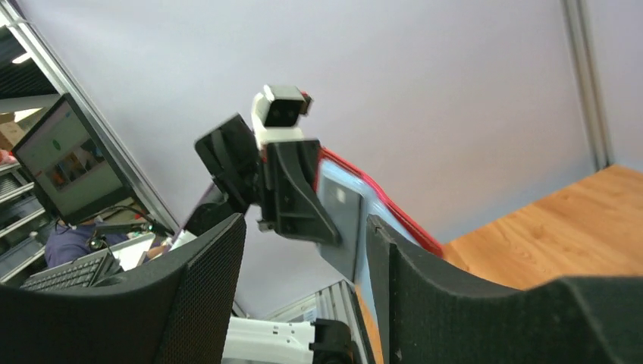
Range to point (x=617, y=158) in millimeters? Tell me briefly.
Close to 786 mm.

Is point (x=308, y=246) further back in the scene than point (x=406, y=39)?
yes

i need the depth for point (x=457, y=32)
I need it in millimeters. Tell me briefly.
701 mm from the camera.

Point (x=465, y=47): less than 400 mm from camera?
no

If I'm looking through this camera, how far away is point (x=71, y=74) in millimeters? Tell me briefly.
The camera is 661 mm from point (x=71, y=74).

